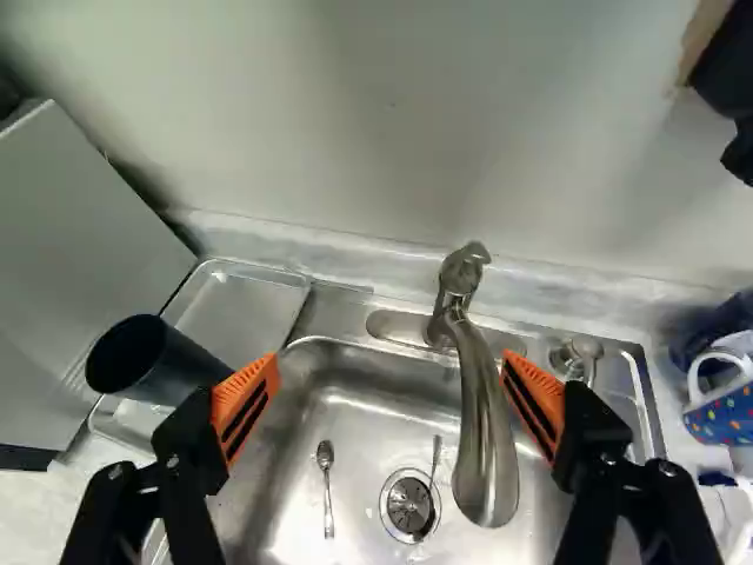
Suppose the picture is rotated 270 degrees counterclockwise. Is the metal tray located at (237, 308) then in the top or bottom half? Answer in JSON.
Answer: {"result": "top"}
From the camera's viewpoint, should the faucet be moved right or left to close the sideways gap to the dark tumbler? Answer in JSON.
Answer: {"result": "left"}
After a quarter turn clockwise of the image, which of the faucet or the dark tumbler lies closer to the right edge? Answer in JSON.
Answer: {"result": "the dark tumbler"}
Which way, leftward or rightward in the camera's view, must the dark tumbler be slid to knock into the faucet? Answer in JSON.
Answer: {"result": "rightward"}
Scanning the photo from its right edge to its left, does the centre come before or after the metal tray located at (237, 308)? Answer in JSON.
Answer: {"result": "before"}
